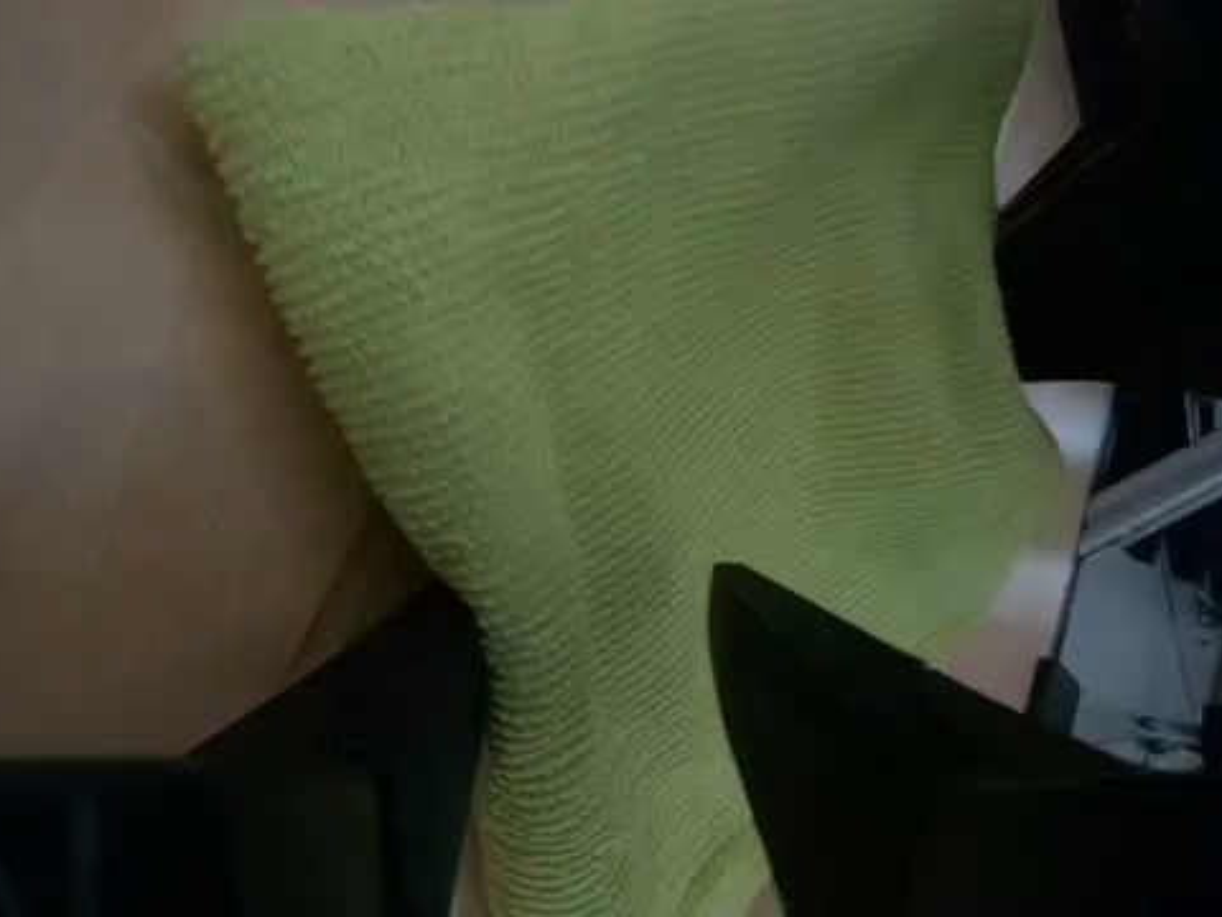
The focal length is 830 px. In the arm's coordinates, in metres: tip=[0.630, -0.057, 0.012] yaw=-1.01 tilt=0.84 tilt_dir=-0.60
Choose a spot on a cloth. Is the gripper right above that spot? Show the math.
Cloth: at (683, 383)
Where the gripper would land: (585, 605)
Offset right in the picture ≈ 0.027 m
Offset up in the picture ≈ 0.032 m
Picture right, in the arm's axes = (cos(yaw), sin(yaw)) = (cos(-1.01), sin(-1.01)) = (0.532, -0.847)
Picture up, in the arm's axes = (-sin(yaw), cos(yaw)) = (0.847, 0.532)
Move = offset right × picture right + offset up × picture up = 0.027 × (0.532, -0.847) + 0.032 × (0.847, 0.532) = (0.041, -0.006) m
Goal = tip + move = (0.630, -0.057) + (0.041, -0.006) = (0.671, -0.063) m
Length of the move = √(0.041² + (-0.006)²) = 0.041 m
Lined up (within 0.02 m)? 0.041 ≥ 0.02, so no
